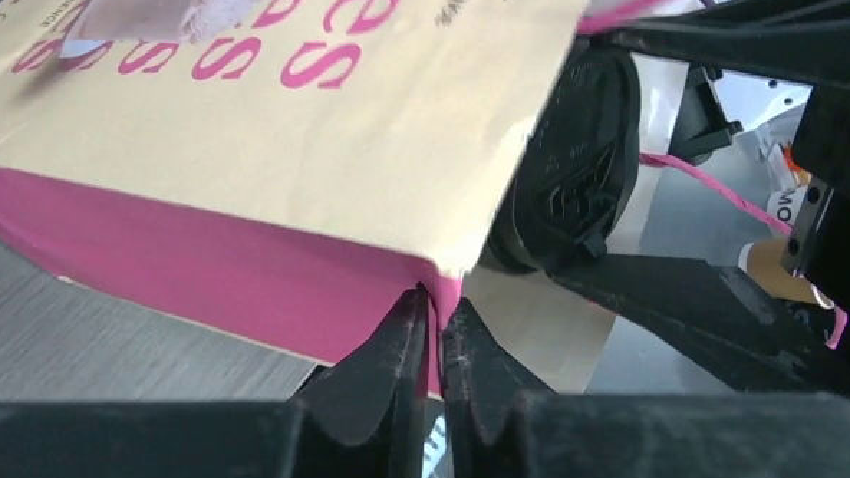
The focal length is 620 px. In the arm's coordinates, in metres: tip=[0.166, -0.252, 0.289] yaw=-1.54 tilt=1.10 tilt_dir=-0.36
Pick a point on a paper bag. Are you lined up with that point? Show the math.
Paper bag: at (247, 177)
Where the gripper would land if lowered straight down: (165, 294)
Error right in the picture ≈ -0.035 m (measured in the arm's xy plane; from this camera angle, the point appears right of the landing spot)
Error up in the picture ≈ 0.032 m
Picture right, in the arm's axes = (cos(yaw), sin(yaw)) = (cos(-1.54), sin(-1.54)) = (0.031, -1.000)
Picture up, in the arm's axes = (-sin(yaw), cos(yaw)) = (1.000, 0.031)
Move = error right * picture right + error up * picture up = -0.035 * (0.031, -1.000) + 0.032 * (1.000, 0.031) = (0.031, 0.036) m
Goal = tip + move = (0.166, -0.252) + (0.031, 0.036) = (0.197, -0.216) m
Length of the move = sqrt(0.031^2 + 0.036^2) = 0.048 m
Lined up (within 0.02 m)? 0.048 >= 0.02, so no
